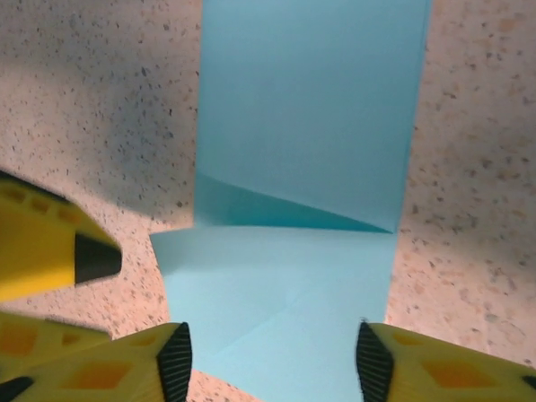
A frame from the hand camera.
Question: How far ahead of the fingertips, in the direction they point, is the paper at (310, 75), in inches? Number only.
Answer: 3.3

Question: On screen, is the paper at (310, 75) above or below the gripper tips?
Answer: above

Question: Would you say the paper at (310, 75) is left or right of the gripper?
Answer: right

